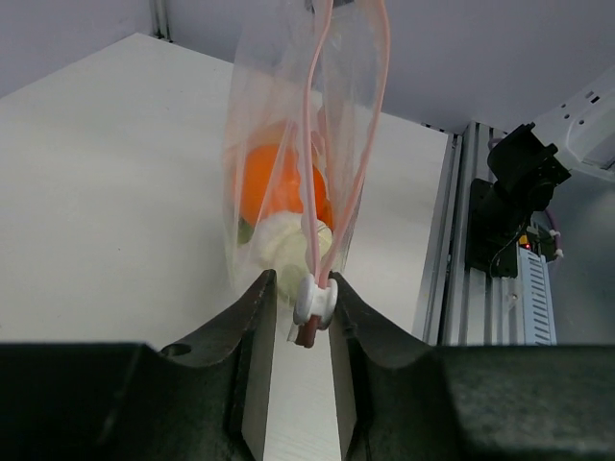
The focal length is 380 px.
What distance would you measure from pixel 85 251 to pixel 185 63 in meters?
0.490

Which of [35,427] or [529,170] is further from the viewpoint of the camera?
[529,170]

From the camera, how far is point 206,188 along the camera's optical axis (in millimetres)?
530

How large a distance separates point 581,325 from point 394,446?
543 mm

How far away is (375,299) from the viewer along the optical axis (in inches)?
17.79

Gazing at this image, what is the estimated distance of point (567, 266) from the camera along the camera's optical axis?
540 mm

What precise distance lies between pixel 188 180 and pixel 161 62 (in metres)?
0.357

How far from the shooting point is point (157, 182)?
522 millimetres

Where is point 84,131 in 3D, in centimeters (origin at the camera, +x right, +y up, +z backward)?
(-34.6, 15.8, -57.1)

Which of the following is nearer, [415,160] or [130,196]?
[130,196]

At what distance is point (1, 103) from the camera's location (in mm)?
580

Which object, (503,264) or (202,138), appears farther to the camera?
(202,138)

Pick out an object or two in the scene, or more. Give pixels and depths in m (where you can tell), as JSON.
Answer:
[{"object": "white slider", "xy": [315, 300], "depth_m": 0.117}, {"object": "pink zipper", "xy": [309, 125]}]

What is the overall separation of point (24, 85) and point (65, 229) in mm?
347

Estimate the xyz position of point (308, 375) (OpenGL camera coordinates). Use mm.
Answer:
(0, -143, -378)

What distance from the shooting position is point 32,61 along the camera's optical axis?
61.6cm

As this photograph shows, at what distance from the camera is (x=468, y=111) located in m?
0.773

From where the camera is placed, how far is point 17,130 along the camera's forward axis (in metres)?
0.547
